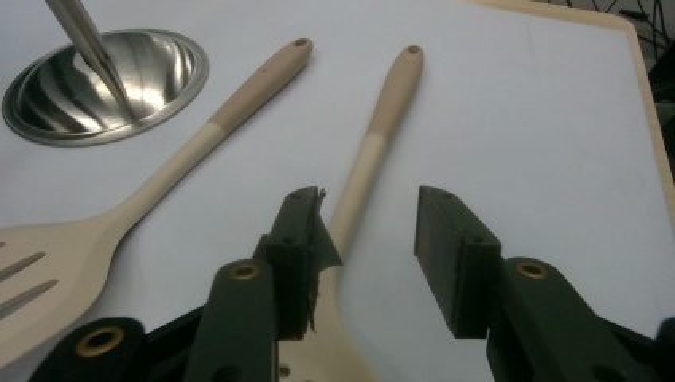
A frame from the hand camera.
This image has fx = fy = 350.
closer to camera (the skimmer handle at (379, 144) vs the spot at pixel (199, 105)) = the skimmer handle at (379, 144)
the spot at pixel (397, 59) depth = 269mm
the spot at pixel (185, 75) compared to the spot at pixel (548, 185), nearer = the spot at pixel (548, 185)
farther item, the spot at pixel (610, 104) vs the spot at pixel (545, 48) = the spot at pixel (545, 48)
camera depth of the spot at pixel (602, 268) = 181mm
